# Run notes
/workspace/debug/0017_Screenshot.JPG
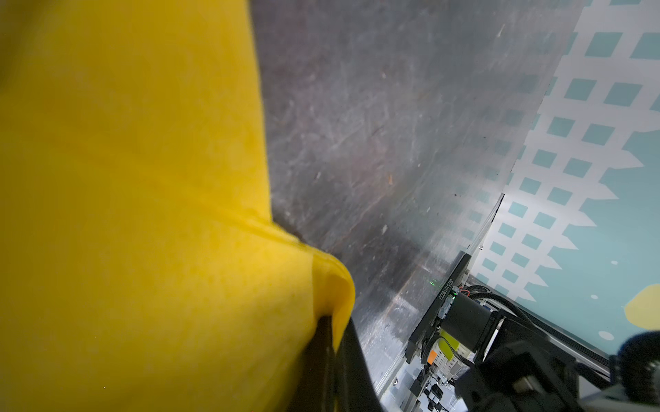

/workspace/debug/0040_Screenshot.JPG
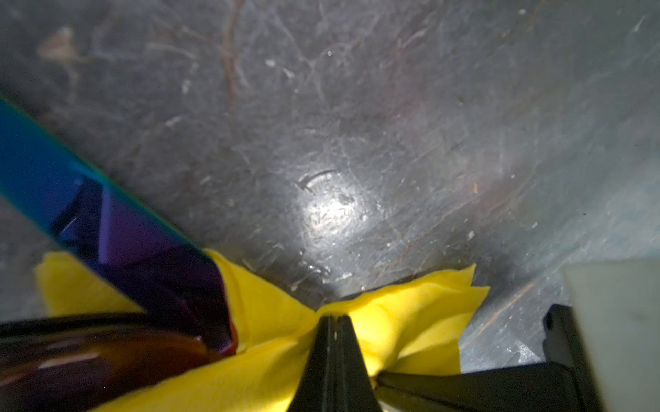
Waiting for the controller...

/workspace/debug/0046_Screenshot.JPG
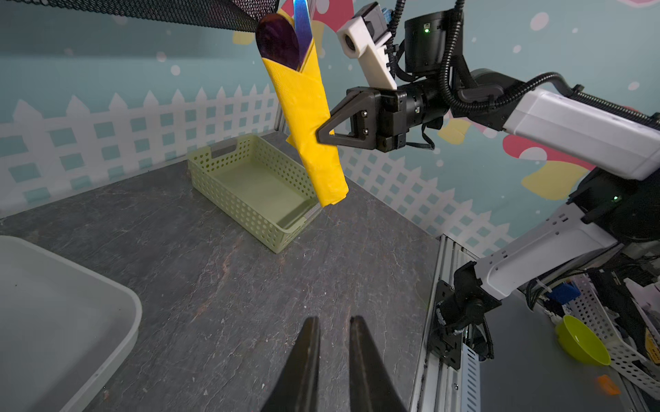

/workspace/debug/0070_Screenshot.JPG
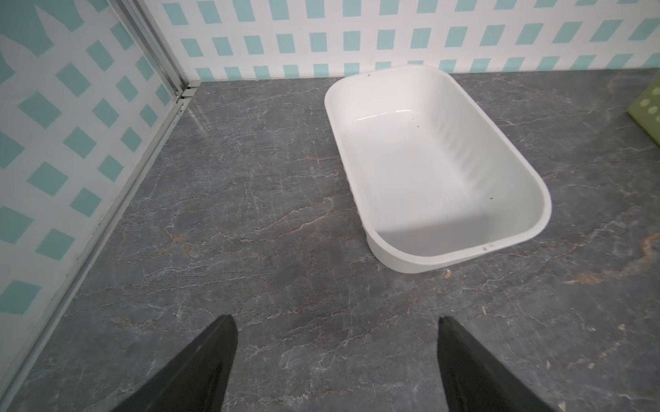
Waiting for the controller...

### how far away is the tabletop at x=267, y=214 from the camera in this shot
approx. 11.0 inches

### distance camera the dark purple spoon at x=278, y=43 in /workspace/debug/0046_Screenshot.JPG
approx. 9.0 inches

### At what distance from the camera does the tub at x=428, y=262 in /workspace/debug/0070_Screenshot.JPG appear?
approx. 6.7 inches

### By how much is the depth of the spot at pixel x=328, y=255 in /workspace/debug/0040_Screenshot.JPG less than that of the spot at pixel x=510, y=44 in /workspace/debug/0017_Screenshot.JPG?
2.1 inches

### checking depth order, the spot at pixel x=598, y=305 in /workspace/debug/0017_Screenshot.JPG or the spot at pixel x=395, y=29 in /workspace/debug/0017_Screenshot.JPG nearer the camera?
the spot at pixel x=395, y=29 in /workspace/debug/0017_Screenshot.JPG

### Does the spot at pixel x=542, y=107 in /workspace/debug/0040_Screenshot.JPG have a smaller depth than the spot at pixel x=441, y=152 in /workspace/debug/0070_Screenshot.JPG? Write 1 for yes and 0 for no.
1

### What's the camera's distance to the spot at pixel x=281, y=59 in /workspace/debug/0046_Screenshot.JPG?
approx. 9.3 inches

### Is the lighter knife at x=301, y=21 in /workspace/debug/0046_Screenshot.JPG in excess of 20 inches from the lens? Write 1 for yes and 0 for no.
0

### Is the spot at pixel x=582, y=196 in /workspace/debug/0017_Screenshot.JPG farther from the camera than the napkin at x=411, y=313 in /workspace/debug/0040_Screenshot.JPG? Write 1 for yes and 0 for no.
1

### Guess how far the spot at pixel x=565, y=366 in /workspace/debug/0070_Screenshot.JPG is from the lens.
approx. 7.3 inches

